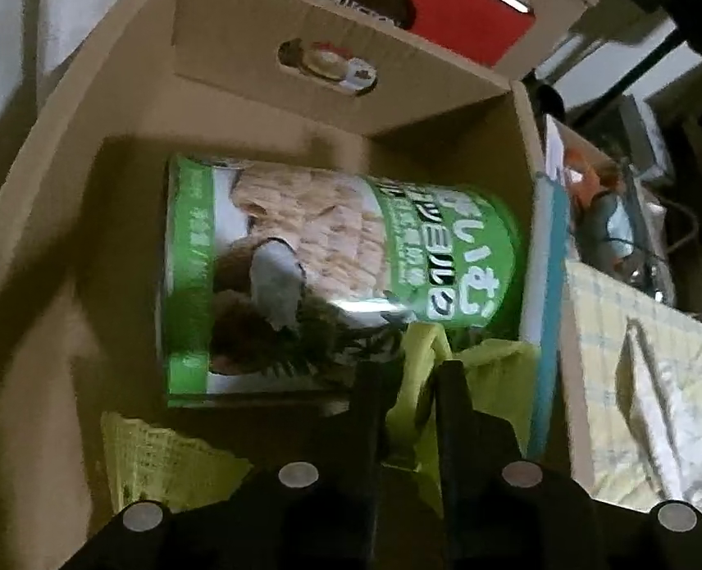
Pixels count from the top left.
Please report the distance between the lens and the surface at 116,227.
a: 24.2 cm
b: 15.8 cm
a: 24.2 cm
For the log: distance between the surface at 566,2 and the surface at 411,91?
a: 69.6 cm
b: 36.6 cm
b: 36.6 cm
Which is farther out, the surface at 504,264 or the surface at 566,2?
a: the surface at 566,2
b: the surface at 504,264
a: the surface at 566,2
Give me the depth of the surface at 229,344.
a: 24.3 cm
b: 15.4 cm
b: 15.4 cm
Guess how far the surface at 411,91 is from the lens.
a: 29.3 cm
b: 13.5 cm
a: 29.3 cm
Estimate how far from the lens the surface at 43,407 is.
a: 18.0 cm
b: 27.6 cm
a: 18.0 cm
How far is the surface at 465,24 from where the picture was taken?
a: 11.9 cm
b: 6.1 cm
c: 45.9 cm
d: 23.4 cm
c: 45.9 cm
Find the distance between the surface at 116,227 and the surface at 229,344.
a: 5.5 cm
b: 13.0 cm
c: 3.5 cm
d: 8.4 cm
b: 13.0 cm
